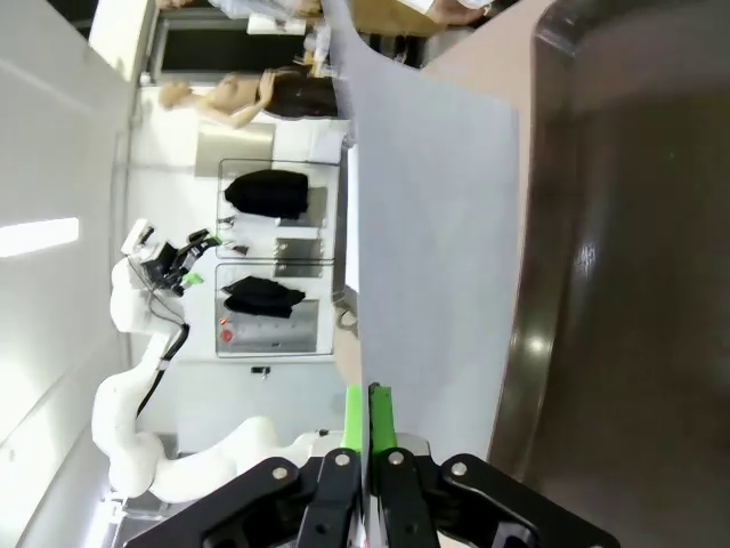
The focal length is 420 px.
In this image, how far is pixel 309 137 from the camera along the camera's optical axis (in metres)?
3.72

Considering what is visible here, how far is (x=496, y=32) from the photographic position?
1.228ft

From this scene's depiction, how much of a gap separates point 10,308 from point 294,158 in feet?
9.05

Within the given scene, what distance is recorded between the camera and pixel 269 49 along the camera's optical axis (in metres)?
3.71

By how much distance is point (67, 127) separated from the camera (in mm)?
2113

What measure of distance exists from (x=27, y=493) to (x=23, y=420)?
477mm

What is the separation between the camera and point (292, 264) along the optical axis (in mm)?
4337

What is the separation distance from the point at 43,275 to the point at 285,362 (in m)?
2.88

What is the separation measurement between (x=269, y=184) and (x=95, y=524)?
132.74 inches

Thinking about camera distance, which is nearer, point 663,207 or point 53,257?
point 663,207

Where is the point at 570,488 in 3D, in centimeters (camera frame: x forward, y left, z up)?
(27.6, -17.0, -16.1)

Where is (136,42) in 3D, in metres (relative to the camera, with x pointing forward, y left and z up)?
(2.783, 1.912, 2.099)

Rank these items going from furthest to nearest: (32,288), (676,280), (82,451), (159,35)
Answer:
1. (159,35)
2. (82,451)
3. (32,288)
4. (676,280)

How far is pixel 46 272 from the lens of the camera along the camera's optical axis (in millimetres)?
2143

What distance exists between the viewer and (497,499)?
82 millimetres

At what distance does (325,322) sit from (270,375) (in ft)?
2.85

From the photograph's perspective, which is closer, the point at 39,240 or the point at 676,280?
the point at 676,280

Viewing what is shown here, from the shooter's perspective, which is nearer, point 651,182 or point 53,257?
point 651,182

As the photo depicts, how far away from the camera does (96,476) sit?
2.77 meters

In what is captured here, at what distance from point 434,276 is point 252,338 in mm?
4469

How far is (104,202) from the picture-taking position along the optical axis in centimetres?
292.5

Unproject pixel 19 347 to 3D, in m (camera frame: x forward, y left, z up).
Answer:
(1.835, 1.977, -0.354)

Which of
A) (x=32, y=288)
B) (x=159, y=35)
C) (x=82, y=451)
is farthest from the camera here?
(x=159, y=35)
